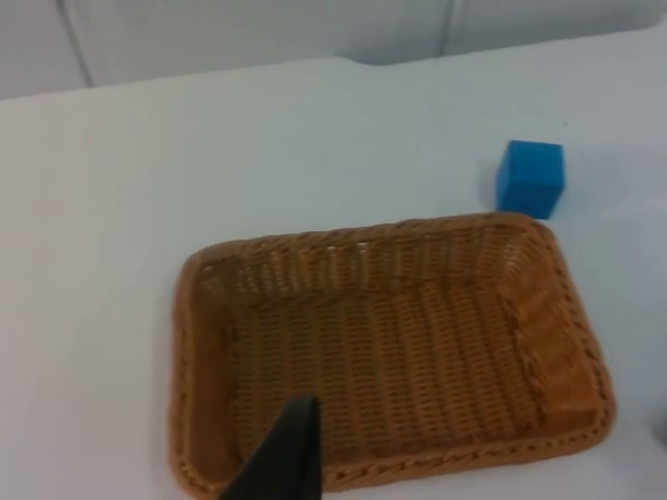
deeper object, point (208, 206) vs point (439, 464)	Point (208, 206)
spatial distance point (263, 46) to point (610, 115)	37.4 centimeters
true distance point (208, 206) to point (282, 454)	52.2 centimeters
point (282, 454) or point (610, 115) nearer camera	Point (282, 454)
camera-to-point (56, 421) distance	47.7 centimeters
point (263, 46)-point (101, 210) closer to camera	Point (101, 210)
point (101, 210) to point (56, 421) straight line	20.0 centimeters
